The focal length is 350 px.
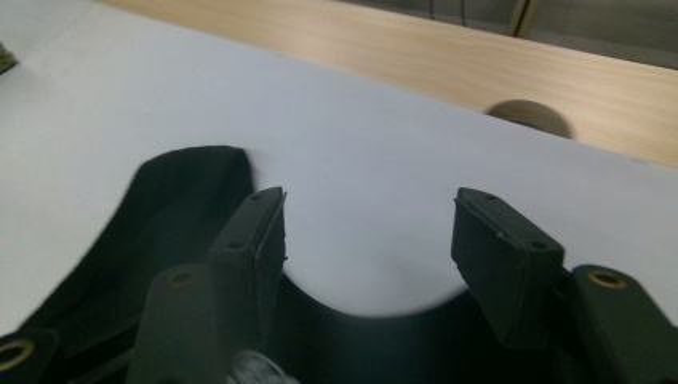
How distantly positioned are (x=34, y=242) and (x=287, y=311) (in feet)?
0.433

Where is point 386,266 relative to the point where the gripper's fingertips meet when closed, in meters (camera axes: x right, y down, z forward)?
(0.011, 0.024, 0.031)

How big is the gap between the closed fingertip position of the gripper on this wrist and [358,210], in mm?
47

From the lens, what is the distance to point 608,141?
0.629 ft

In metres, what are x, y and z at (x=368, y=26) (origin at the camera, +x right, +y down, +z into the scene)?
(0.024, -0.130, 0.273)

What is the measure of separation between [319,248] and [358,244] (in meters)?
0.017

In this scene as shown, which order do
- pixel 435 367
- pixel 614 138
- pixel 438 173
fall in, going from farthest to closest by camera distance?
pixel 614 138, pixel 438 173, pixel 435 367

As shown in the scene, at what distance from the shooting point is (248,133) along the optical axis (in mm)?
192

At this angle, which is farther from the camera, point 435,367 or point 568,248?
point 568,248

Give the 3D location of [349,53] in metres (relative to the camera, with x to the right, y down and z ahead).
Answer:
(0.008, -0.102, 0.257)

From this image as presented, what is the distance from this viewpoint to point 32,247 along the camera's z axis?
0.541 feet

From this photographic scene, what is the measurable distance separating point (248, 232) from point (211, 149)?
0.124m

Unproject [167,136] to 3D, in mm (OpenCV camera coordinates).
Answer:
(-97, -31, 197)

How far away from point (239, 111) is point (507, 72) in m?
0.175

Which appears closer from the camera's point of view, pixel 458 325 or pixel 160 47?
pixel 458 325

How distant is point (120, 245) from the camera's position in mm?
160

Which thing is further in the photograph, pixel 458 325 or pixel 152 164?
pixel 152 164

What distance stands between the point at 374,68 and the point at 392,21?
2.29 inches

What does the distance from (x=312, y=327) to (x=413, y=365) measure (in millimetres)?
43

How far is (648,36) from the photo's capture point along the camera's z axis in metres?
1.184

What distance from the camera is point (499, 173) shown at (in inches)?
6.38

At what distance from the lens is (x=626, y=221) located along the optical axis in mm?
143

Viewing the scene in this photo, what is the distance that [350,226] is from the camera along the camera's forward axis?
0.155 metres

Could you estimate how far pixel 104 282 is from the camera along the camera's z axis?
0.471ft

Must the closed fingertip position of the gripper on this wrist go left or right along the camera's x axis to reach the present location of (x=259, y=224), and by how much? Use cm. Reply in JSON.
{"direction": "left", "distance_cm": 2.7}

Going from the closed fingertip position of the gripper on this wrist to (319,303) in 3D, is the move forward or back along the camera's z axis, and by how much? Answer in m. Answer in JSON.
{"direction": "forward", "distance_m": 0.025}

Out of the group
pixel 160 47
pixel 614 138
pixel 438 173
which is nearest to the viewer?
pixel 438 173
